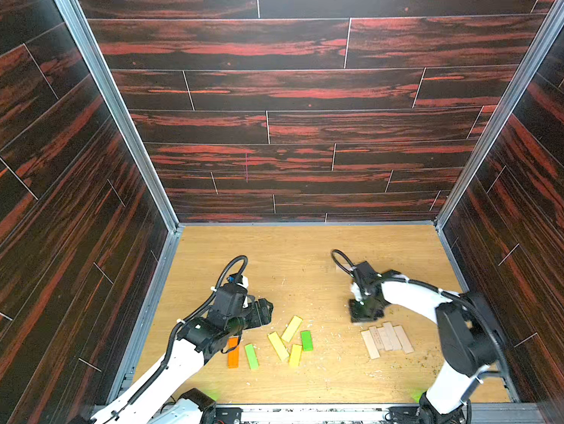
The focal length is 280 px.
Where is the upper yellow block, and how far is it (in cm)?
(290, 331), 90.8 cm
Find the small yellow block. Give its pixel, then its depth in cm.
(296, 349), 86.5 cm
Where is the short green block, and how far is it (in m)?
(307, 344), 0.884 m
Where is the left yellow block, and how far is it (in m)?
(284, 354), 0.859 m
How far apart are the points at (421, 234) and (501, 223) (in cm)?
33.7
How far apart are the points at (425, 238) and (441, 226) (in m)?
0.143
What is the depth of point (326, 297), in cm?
98.8
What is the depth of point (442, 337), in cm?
51.2
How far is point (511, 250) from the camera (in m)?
0.840
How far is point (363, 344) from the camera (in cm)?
88.3
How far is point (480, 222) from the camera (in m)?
0.975
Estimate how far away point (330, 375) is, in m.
0.828
